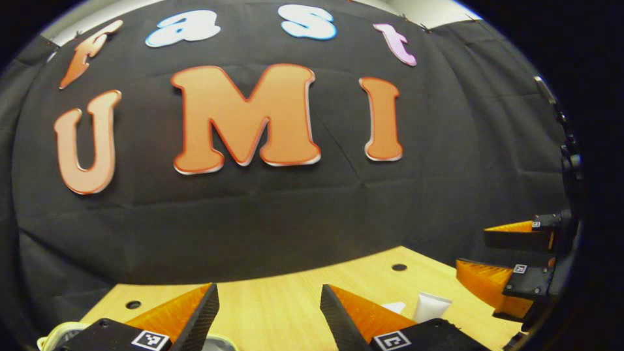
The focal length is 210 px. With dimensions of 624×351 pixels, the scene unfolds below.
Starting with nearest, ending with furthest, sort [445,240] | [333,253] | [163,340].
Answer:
[163,340]
[333,253]
[445,240]

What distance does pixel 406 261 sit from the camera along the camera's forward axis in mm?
654

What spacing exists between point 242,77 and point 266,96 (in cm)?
9.5

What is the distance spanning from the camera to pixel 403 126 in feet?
2.253

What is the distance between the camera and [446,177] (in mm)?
793

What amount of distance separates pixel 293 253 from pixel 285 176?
26.9 cm

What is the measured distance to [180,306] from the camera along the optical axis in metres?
0.080

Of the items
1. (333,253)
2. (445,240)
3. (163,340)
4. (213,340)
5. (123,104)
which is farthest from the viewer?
(445,240)

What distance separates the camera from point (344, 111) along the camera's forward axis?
1.987 ft

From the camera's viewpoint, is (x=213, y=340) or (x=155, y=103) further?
(x=155, y=103)

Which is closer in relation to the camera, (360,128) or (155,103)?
(155,103)

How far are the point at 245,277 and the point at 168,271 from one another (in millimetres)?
253

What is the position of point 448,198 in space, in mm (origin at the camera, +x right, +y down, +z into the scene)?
(631, 86, 807)

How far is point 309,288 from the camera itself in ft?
1.750

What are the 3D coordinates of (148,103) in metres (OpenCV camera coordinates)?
(-0.421, -0.248, 0.409)

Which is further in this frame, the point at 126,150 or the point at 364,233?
the point at 364,233

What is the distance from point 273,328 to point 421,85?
1066 mm

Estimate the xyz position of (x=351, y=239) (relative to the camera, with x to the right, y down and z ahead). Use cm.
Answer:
(13.8, 23.5, 65.6)

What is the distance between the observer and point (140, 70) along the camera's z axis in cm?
38.6

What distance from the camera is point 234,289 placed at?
0.522m

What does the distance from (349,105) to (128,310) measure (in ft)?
3.214

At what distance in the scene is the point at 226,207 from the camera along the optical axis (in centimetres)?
51.3

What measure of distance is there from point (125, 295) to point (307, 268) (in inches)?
25.43
